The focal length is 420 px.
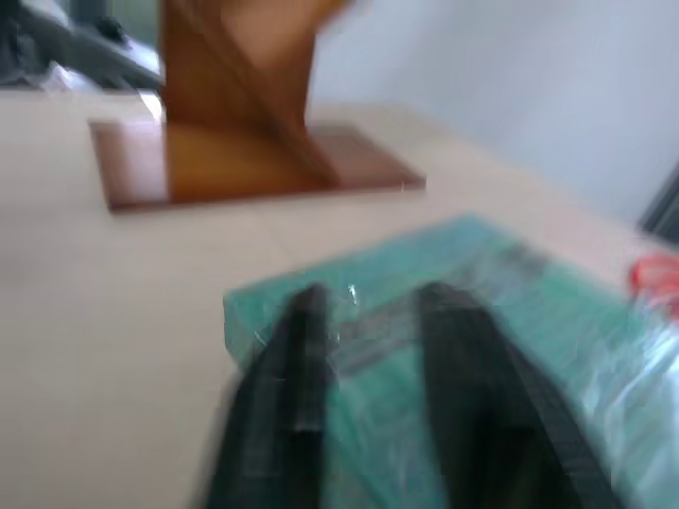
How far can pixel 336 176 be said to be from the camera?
1.284 ft

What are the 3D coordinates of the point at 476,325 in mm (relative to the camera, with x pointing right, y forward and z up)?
(26, 75, -13)

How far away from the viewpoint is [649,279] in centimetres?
32.9

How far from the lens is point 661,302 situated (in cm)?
28.7

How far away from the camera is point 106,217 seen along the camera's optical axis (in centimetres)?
29.1

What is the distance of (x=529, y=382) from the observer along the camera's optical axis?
0.066 meters

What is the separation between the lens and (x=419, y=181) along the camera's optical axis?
0.429m

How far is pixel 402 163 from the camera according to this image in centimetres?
46.3

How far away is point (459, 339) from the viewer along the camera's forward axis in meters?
0.072

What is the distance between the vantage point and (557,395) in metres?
0.065

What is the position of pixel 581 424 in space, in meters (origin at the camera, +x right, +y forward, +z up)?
(0.037, 0.062, -0.026)

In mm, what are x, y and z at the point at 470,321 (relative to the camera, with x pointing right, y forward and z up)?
(25, 75, -12)
